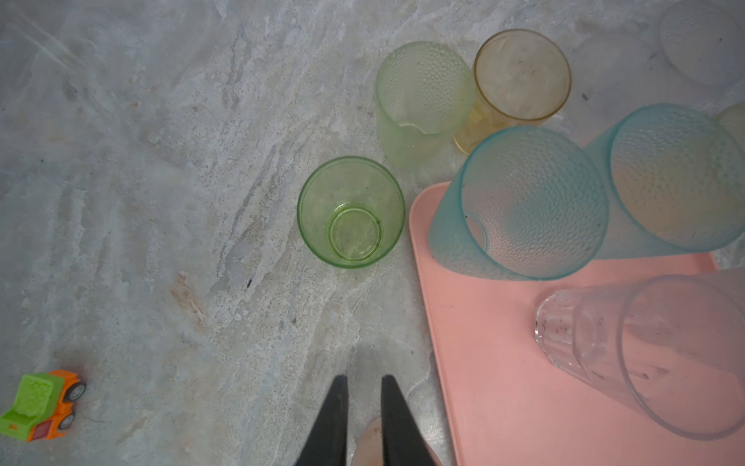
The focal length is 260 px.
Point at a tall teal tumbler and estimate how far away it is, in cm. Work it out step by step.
Location: (668, 159)
Edges: (659, 104), (676, 254)
Apparent size = √((676 − 659)² + (254 − 104)²) = 151 px
Actual size ≈ 7.9 cm
Distance from the camera = focal length × actual size / apparent size = 260 × 7.9 / 151 = 13.6 cm
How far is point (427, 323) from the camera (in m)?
0.240
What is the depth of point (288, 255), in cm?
25.1
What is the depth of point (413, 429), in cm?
6.8
